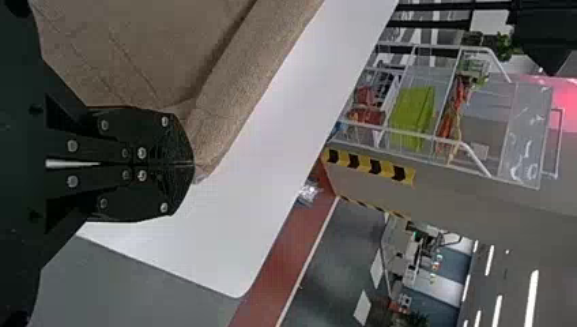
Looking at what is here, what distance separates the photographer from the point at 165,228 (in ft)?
1.153

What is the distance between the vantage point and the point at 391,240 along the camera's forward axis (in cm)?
677.2

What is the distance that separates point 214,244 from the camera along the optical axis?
433 mm

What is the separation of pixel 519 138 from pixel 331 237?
2.273m

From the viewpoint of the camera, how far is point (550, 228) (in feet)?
6.378

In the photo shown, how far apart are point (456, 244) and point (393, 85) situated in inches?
506.76

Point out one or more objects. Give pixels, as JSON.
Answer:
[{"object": "towel", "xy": [232, 87]}]

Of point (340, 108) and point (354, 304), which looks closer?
point (340, 108)

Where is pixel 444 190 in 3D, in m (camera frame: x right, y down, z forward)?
(1.111, 0.204, 2.159)

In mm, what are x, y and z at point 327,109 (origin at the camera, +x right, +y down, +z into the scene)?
(76, -116, 651)

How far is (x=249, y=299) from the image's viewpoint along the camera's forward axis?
7.234 feet

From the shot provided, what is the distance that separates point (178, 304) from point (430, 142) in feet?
5.479

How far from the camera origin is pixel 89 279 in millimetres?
1122

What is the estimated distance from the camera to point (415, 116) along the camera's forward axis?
1679 millimetres

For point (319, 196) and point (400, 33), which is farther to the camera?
point (400, 33)

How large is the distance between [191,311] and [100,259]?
2.376 feet

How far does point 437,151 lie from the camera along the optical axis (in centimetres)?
169.9

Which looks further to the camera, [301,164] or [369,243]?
[369,243]
